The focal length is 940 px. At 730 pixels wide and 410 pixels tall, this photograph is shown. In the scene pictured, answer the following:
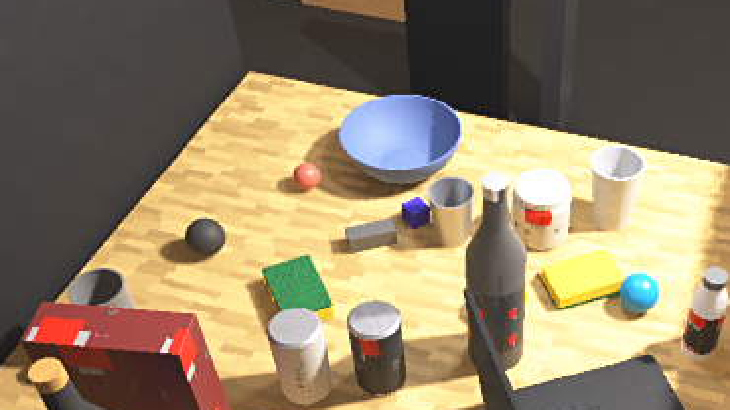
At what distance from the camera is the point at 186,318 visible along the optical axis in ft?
3.513

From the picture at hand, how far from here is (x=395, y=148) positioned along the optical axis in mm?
1598

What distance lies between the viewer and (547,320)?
1.291m

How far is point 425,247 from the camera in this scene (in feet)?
4.669

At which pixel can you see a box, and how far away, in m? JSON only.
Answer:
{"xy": [141, 375], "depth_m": 1.073}

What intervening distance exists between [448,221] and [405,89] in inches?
61.05

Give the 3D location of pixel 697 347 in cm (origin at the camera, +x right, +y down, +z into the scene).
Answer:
(44.0, 18.7, 119.2)

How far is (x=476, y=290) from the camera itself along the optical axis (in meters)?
1.141

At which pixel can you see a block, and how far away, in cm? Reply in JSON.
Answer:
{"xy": [371, 235], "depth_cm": 141.1}

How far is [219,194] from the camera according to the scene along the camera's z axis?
155.6cm

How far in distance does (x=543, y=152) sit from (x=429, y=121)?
0.648 ft

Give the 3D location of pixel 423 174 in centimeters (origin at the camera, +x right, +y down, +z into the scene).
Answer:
(9.1, -4.8, 147.6)

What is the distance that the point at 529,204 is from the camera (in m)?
1.340

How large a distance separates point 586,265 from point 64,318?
2.245 feet

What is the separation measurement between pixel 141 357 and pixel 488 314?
15.97 inches

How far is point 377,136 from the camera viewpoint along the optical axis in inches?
63.02
